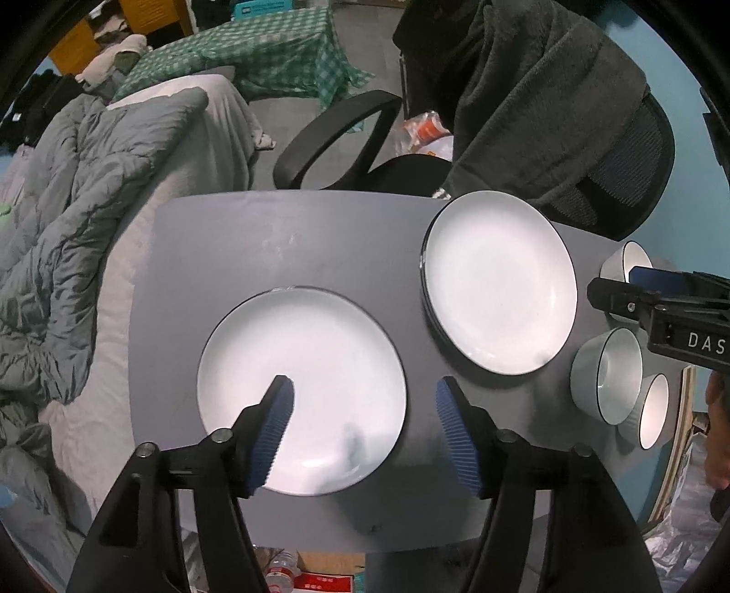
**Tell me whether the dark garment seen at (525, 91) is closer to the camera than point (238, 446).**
No.

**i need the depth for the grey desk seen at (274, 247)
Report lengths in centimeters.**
24.7 cm from the camera.

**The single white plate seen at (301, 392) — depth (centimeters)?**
It's about 22.4 cm away.

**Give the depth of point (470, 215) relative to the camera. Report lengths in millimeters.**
It's roughly 228 mm from the lens.

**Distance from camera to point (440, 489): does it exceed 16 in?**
No.

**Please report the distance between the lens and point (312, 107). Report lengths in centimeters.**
Its depth is about 106.2 cm.

